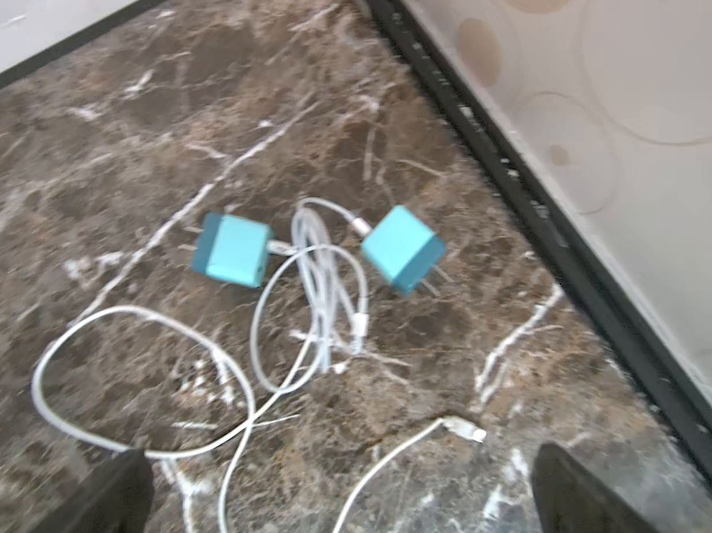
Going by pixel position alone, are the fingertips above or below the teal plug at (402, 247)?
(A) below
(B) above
A
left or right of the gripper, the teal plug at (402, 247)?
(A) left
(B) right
B
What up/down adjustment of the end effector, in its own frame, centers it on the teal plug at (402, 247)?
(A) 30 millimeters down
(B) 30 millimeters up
A
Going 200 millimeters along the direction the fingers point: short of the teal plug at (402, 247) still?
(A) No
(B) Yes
A
